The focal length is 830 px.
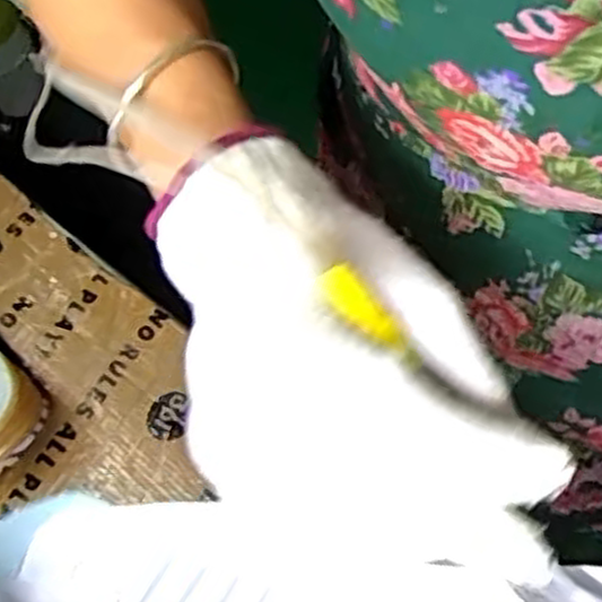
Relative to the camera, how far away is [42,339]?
64.6 centimetres

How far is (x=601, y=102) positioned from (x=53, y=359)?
52.0cm

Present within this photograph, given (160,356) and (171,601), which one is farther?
(160,356)

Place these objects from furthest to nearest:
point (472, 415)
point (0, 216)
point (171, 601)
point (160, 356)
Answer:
point (0, 216), point (160, 356), point (171, 601), point (472, 415)

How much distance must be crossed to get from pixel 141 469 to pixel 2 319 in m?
0.163

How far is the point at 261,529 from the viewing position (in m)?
0.321

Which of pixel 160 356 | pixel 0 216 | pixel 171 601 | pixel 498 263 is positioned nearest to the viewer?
pixel 171 601

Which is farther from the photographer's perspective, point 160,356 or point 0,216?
point 0,216

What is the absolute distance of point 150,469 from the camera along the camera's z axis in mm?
592

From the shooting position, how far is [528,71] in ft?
0.620

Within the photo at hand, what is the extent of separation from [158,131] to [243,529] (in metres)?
0.149

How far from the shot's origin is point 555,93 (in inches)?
7.48

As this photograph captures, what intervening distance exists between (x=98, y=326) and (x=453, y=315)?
441 mm

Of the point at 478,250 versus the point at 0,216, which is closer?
the point at 478,250

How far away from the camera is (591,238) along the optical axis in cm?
31.6

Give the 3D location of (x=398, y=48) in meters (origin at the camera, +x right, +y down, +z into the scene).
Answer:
(0.026, -0.067, 0.215)

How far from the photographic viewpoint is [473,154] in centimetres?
25.7

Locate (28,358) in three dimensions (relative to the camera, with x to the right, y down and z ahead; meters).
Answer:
(-0.192, 0.040, 0.640)

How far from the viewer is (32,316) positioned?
0.655 m

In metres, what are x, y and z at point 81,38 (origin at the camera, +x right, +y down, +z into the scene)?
(-0.080, -0.098, 0.319)

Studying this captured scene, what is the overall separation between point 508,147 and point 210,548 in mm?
181

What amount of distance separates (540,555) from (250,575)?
0.371 ft

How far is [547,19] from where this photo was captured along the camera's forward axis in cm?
17.0
